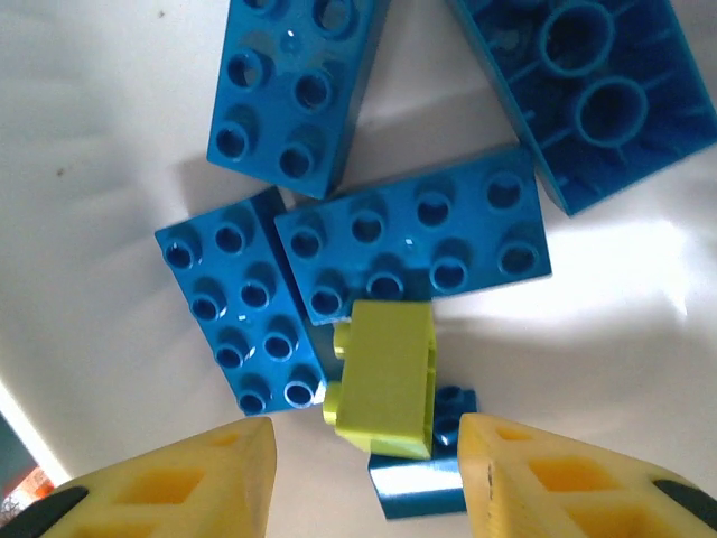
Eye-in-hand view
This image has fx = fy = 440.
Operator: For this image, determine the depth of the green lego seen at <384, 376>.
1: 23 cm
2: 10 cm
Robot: 2
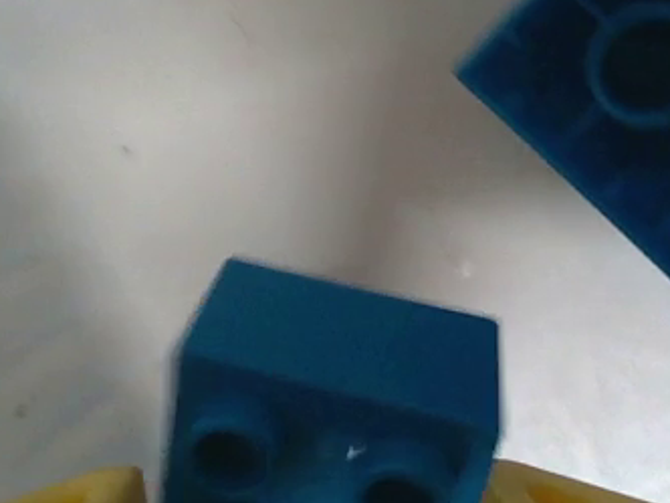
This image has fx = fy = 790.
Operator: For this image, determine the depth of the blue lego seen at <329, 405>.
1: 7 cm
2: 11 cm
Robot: 1
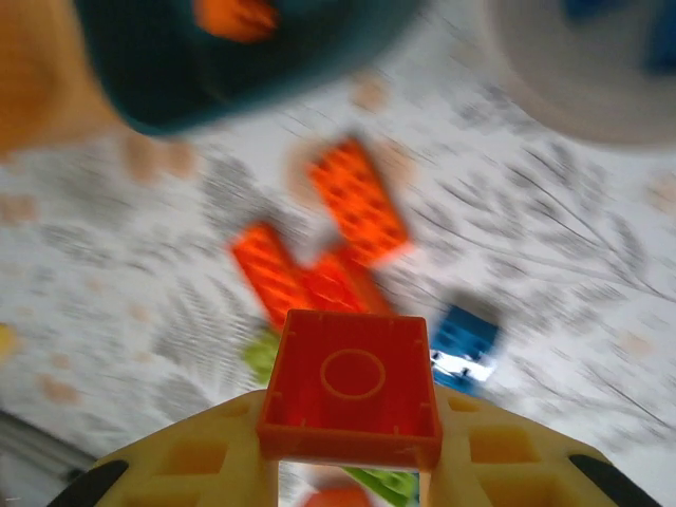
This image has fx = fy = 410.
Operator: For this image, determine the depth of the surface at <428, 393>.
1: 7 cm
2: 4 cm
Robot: 1
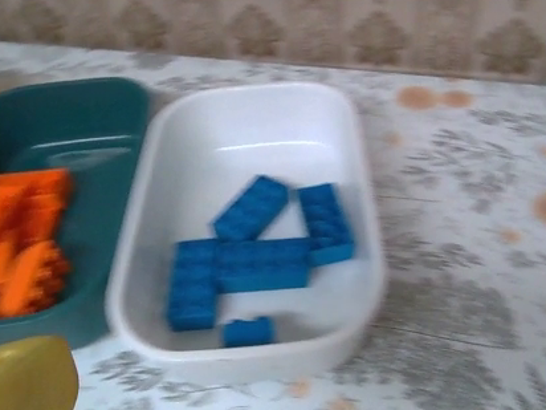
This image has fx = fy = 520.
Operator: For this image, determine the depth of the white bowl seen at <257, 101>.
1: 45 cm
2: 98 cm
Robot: 1
